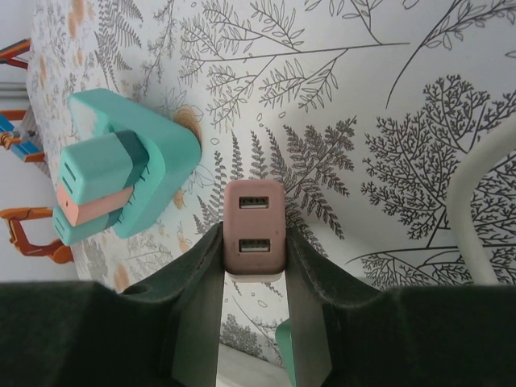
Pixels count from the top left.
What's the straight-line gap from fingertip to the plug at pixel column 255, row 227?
1.9 cm
